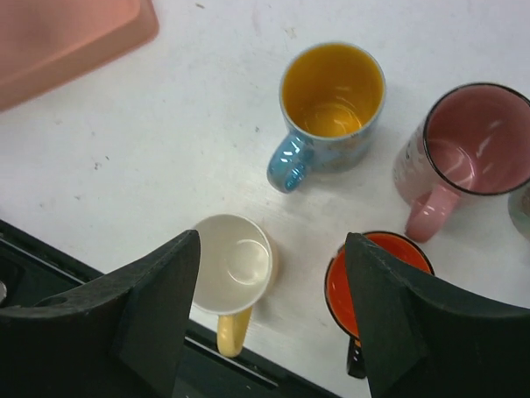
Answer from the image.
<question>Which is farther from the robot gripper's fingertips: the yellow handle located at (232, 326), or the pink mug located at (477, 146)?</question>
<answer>The pink mug</answer>
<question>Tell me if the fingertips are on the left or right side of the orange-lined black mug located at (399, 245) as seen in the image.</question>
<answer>Left</answer>
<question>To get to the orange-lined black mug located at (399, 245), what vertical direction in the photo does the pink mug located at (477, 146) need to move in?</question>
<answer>Down</answer>
